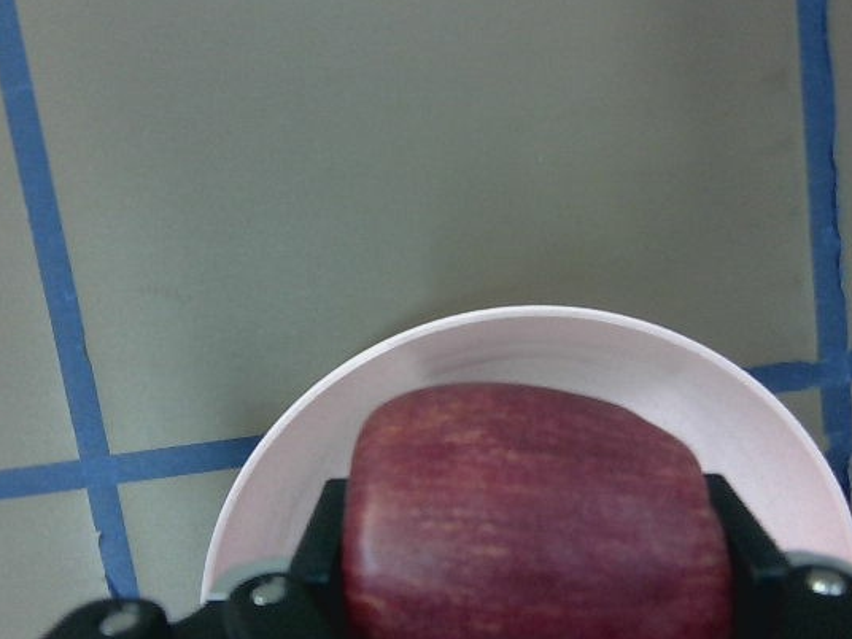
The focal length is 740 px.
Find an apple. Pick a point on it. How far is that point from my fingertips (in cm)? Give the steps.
Where the fingertips would meet: at (524, 513), depth ≈ 15.9 cm
Apple: at (538, 561), depth ≈ 11.7 cm
Forward = object depth - fingertip depth = 11.7 - 15.9 = -4.2 cm
Right of the fingertips ≈ -0.1 cm
Down from the fingertips ≈ -0.3 cm
Total distance = √(forward² + right² + down²) = √((-4.2)² + (-0.1)² + (-0.3)²) = 4.2 cm
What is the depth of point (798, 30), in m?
0.224
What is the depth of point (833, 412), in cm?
24.1
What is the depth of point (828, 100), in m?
0.227
